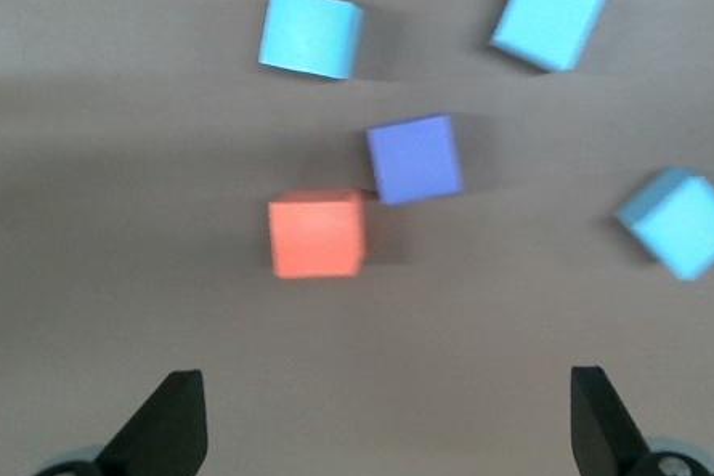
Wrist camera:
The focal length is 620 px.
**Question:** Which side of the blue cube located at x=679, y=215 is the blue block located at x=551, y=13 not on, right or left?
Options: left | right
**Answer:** right

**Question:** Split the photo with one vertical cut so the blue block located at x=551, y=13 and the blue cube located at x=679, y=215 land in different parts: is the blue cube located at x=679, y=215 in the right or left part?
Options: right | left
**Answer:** right

